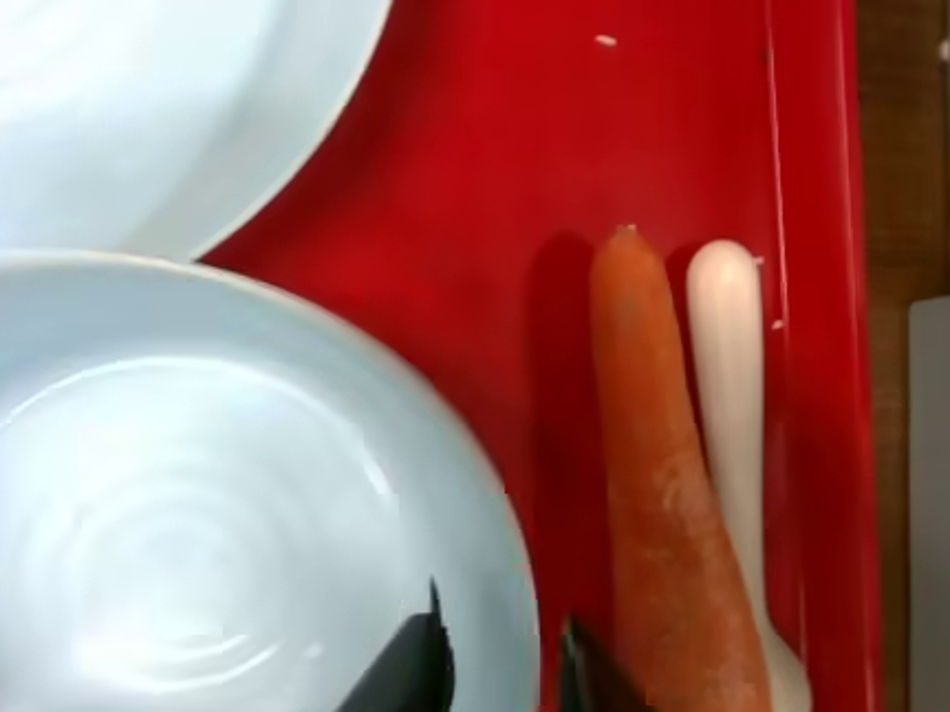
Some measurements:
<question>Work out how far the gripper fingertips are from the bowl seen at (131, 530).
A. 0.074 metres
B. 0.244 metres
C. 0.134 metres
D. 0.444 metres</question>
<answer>A. 0.074 metres</answer>
